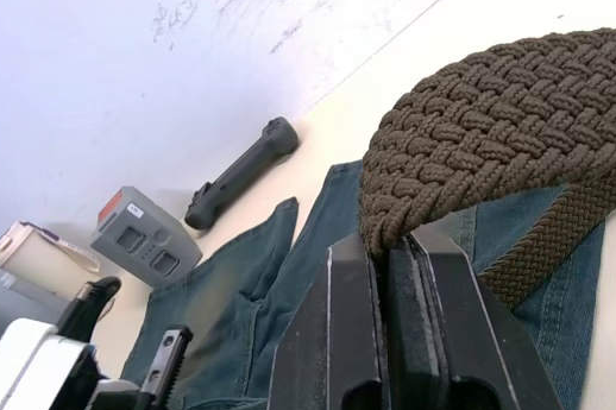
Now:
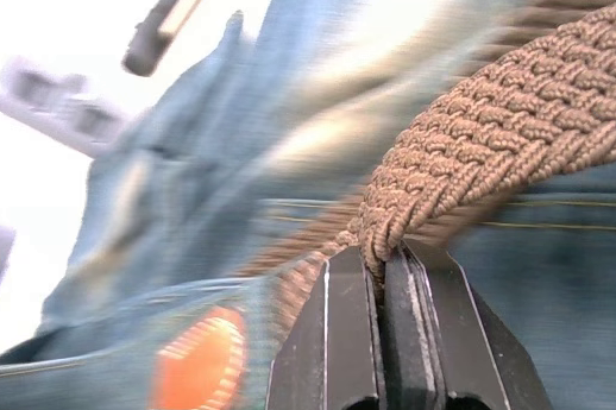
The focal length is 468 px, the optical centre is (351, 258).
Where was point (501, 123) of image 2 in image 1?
moved
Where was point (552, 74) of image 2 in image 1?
moved
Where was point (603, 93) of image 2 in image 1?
moved
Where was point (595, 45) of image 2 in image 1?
moved
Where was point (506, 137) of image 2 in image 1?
moved
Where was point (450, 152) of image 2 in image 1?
moved
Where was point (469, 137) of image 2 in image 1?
moved
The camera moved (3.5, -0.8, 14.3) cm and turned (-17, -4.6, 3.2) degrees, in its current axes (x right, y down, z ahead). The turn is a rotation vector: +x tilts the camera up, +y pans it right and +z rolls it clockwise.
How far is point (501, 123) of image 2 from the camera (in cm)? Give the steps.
Same point in image 1: it moved, so can't triangulate
Depth by eye ~ 7.2 cm
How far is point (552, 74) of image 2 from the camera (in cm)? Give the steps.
Same point in image 1: it moved, so can't triangulate
Depth by eye ~ 7.0 cm
